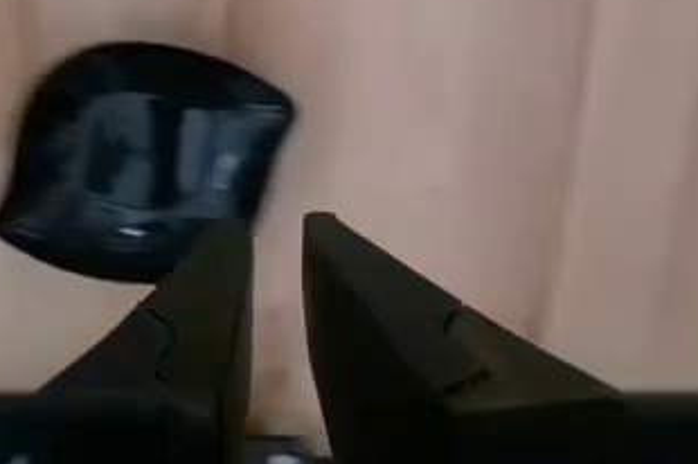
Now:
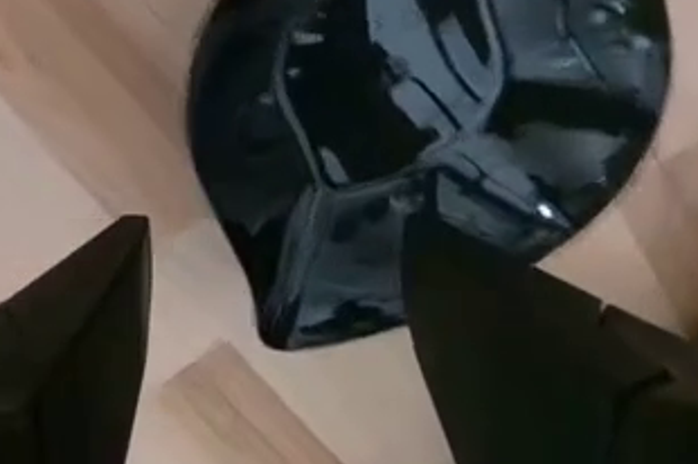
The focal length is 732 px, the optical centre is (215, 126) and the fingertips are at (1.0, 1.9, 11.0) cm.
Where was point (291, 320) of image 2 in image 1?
[10, 227]
